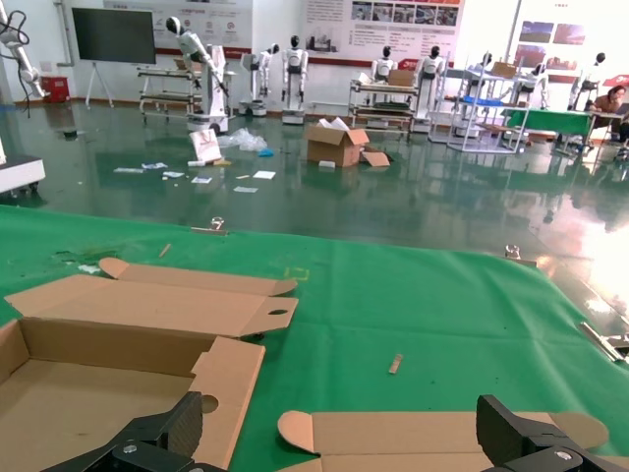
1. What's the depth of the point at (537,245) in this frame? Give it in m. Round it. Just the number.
2.8
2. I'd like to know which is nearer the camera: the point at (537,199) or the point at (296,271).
point at (296,271)
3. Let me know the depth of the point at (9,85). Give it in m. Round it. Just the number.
5.2
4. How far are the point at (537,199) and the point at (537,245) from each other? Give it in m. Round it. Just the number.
1.1
